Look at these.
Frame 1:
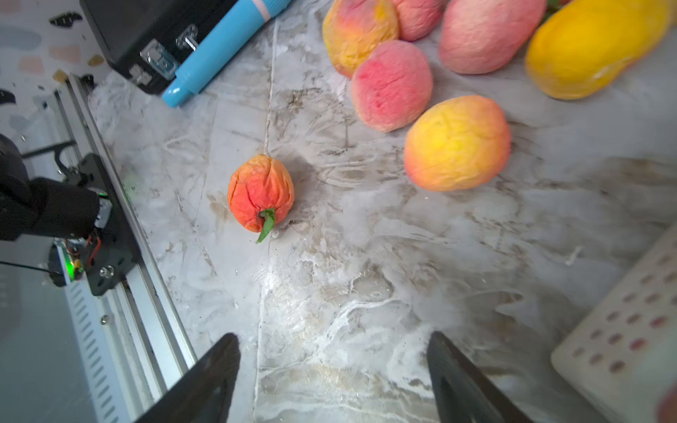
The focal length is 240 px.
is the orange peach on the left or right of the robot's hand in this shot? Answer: right
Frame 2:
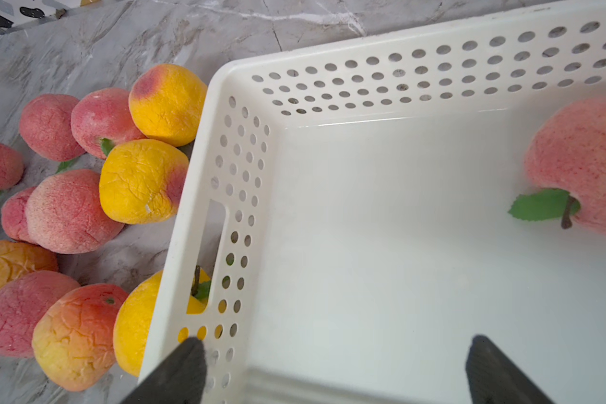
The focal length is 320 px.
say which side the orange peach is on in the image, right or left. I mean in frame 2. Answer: left
